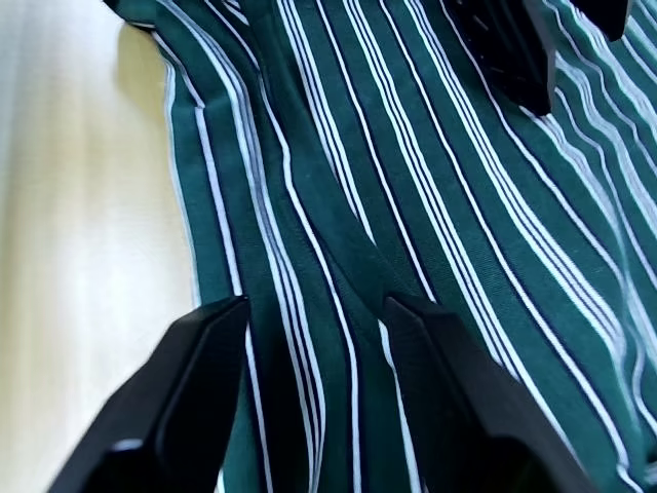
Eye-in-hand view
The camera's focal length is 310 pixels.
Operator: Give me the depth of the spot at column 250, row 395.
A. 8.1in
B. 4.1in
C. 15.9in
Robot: B
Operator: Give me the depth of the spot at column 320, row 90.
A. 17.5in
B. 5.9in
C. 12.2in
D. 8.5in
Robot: B
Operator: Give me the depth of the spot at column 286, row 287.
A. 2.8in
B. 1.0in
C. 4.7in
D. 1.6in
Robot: C
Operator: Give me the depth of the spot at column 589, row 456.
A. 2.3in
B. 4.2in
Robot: B
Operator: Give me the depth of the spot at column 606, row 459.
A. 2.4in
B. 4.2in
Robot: B
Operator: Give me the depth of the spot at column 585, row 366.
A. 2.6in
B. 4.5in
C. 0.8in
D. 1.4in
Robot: B
